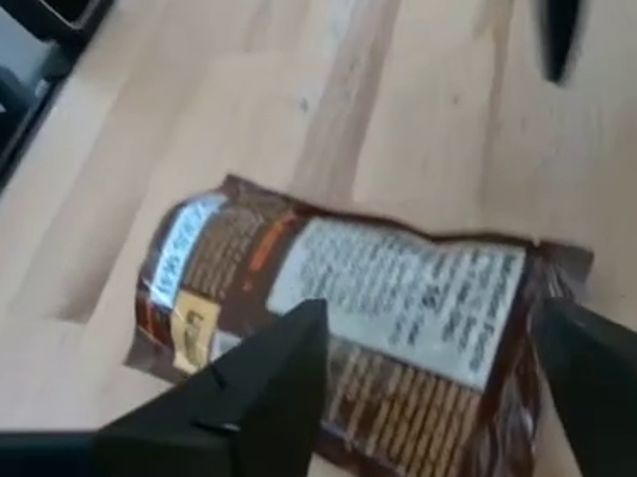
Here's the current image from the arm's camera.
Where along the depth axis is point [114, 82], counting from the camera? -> 28.7 cm
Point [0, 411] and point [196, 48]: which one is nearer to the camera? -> point [0, 411]
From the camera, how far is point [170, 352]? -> 18.5 cm
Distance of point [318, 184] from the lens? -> 19.8 cm
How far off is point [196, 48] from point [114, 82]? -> 4.8 cm
